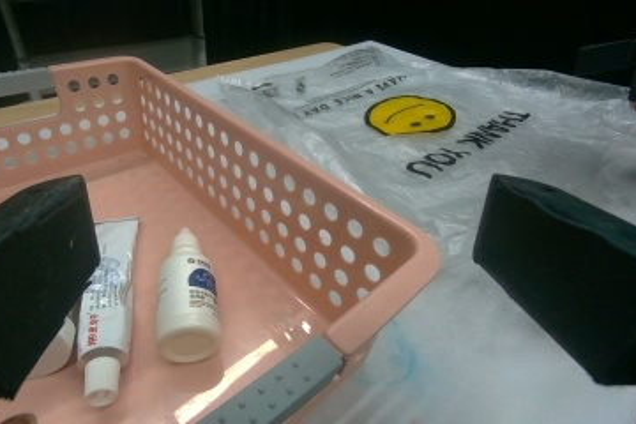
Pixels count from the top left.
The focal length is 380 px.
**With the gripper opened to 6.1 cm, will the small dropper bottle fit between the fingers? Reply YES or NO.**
YES

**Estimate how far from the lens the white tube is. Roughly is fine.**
Close to 19 cm.

